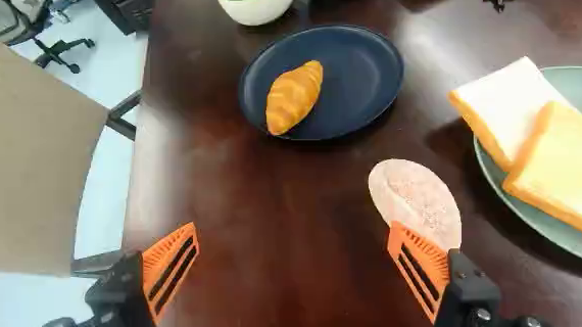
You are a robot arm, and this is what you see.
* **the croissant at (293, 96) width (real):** 65 mm.
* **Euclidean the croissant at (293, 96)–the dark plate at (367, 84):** 125 mm.
